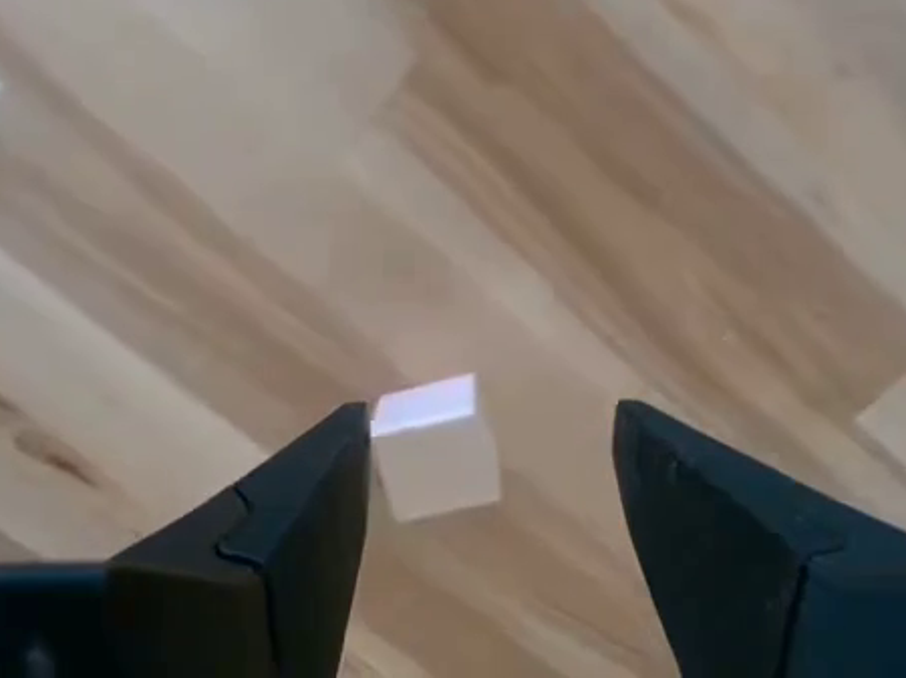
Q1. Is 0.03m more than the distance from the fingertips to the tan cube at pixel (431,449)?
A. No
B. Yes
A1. A.

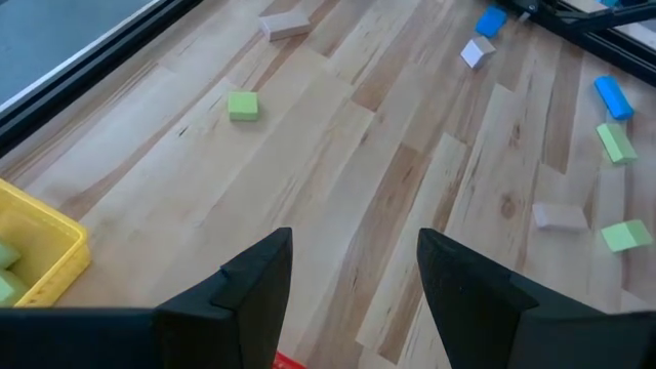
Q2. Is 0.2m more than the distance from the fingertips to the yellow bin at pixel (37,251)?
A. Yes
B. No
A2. B.

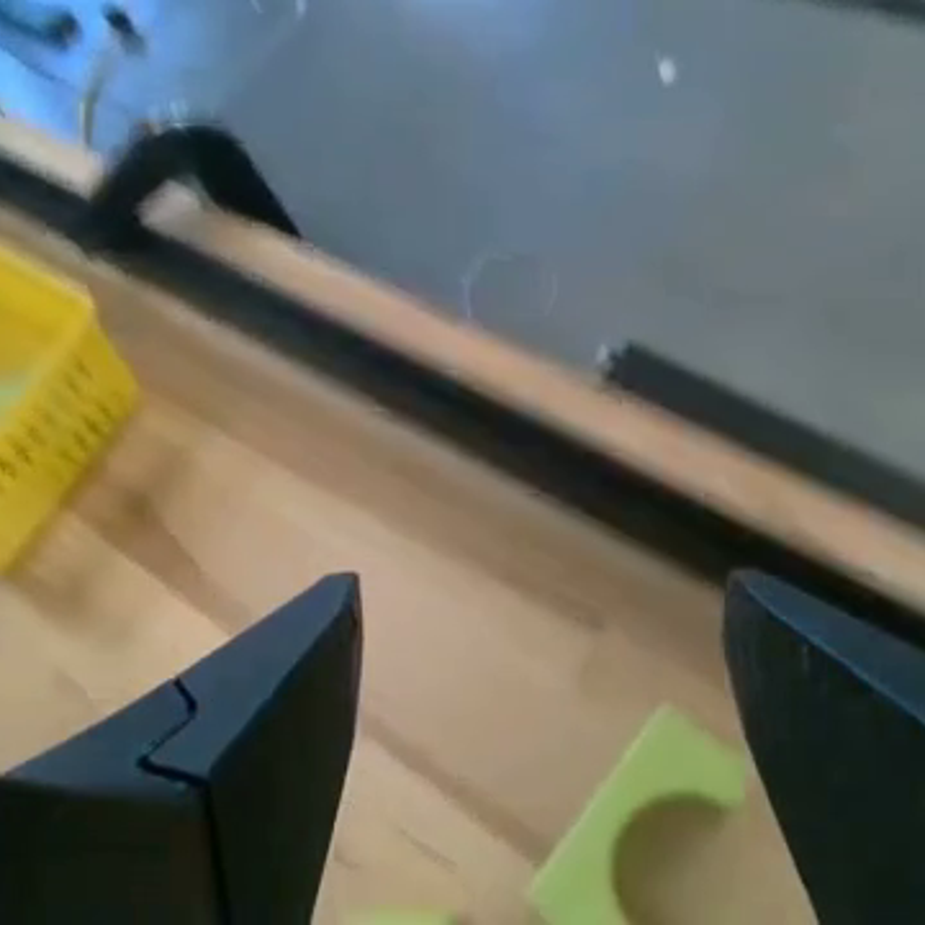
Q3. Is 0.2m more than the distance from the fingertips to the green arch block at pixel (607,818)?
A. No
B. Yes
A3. B.

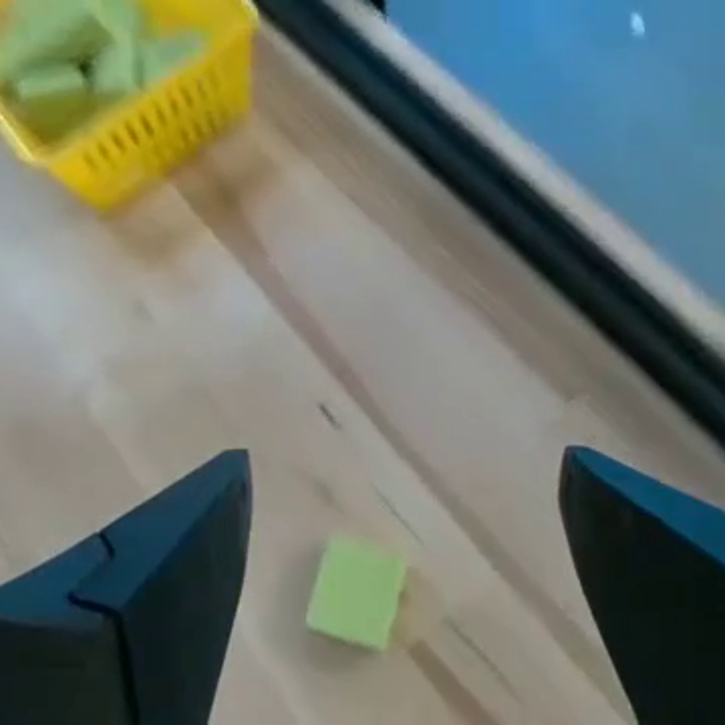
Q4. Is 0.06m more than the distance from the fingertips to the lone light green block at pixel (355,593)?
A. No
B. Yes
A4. A.

